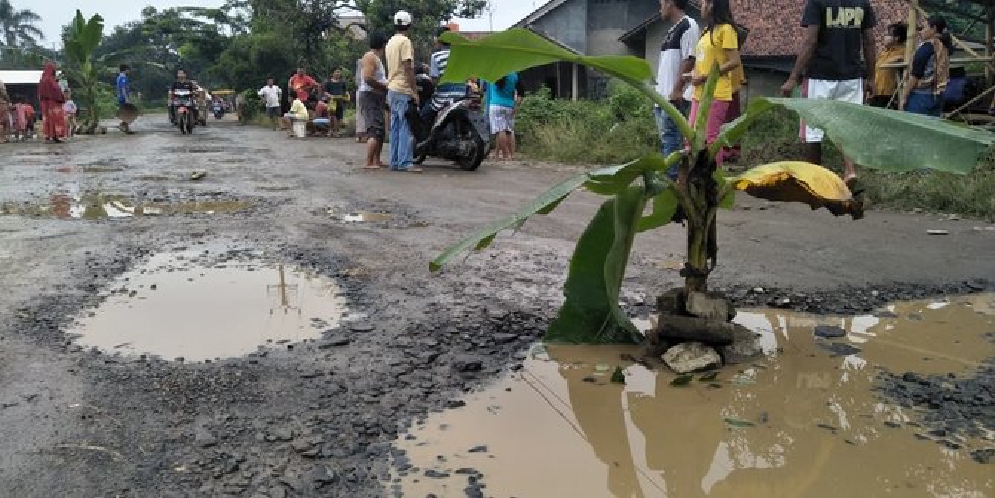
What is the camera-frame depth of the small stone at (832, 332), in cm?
268.9
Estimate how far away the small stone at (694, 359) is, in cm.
235.4
